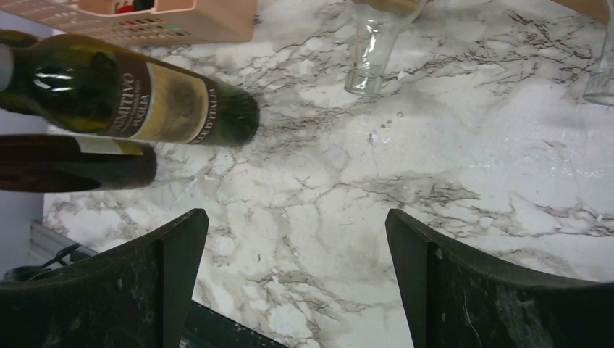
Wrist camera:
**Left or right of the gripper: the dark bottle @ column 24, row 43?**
Easy: left.

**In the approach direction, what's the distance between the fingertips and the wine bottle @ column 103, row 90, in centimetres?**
Estimated 10.9 centimetres.

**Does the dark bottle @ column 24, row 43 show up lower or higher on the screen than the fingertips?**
The dark bottle @ column 24, row 43 is higher in the photo.

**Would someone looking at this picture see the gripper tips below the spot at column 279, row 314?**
No.

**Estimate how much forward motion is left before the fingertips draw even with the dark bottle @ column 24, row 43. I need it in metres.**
Approx. 0.121 metres.

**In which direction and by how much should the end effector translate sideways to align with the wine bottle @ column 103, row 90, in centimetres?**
About 14.2 centimetres to the left, I think.

